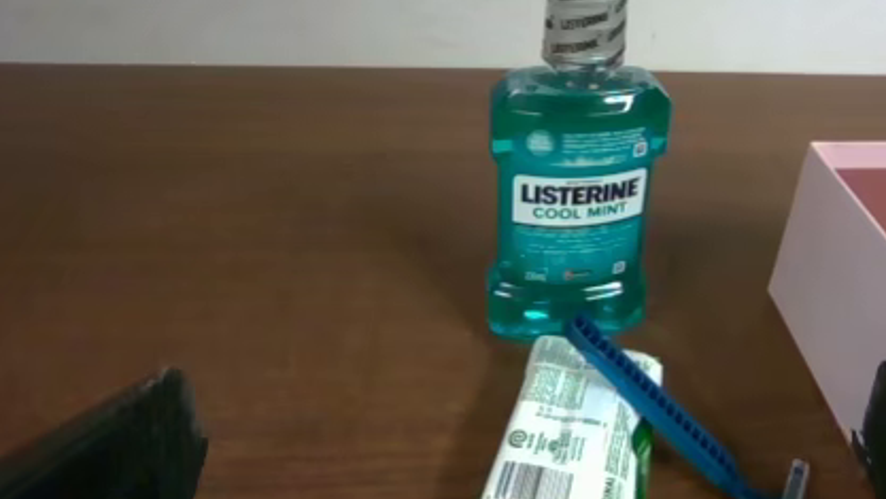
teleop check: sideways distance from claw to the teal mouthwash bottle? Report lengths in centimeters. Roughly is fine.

2 cm to the right

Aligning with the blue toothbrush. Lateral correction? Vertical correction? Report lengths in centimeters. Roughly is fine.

5 cm to the right, then 13 cm down

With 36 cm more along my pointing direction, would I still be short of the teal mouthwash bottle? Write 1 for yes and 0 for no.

0

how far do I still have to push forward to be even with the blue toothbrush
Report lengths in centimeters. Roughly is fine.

12 cm

